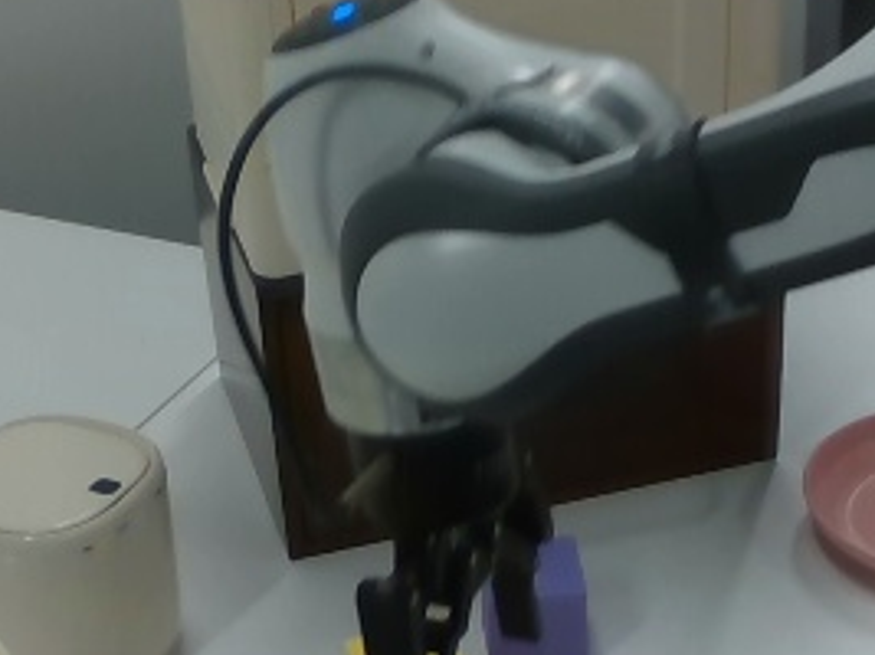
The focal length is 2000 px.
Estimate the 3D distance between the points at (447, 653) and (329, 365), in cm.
15.1
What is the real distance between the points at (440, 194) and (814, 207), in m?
0.134
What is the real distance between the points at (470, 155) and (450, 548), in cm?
24.2
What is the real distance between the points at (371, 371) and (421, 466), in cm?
5.4
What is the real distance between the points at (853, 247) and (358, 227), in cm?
17.9
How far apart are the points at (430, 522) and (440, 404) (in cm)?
16.0
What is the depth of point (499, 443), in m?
0.895
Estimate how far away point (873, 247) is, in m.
0.656
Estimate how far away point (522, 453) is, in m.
0.974
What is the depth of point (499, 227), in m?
0.699
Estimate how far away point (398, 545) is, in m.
0.908
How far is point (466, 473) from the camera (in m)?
0.886
